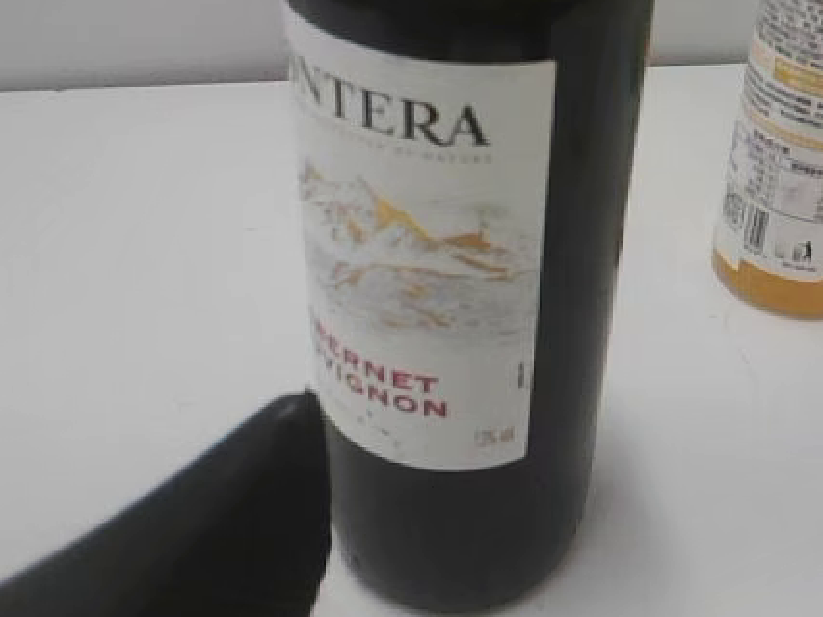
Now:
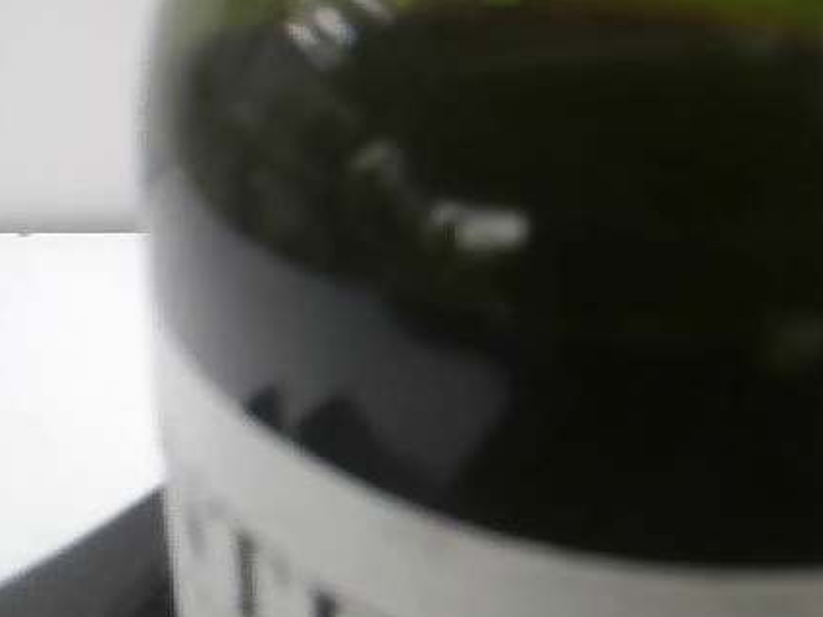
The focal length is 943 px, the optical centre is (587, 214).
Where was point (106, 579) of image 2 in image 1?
on the gripper
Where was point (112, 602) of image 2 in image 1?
on the gripper
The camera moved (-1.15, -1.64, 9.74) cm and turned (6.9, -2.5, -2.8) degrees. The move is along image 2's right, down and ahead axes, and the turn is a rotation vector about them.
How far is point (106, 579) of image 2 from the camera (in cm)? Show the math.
Same point in image 1: it moves with the camera, so can't triangulate
Depth ≈ 7.6 cm
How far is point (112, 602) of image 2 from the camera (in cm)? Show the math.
Same point in image 1: it moves with the camera, so can't triangulate
Depth ≈ 7.3 cm
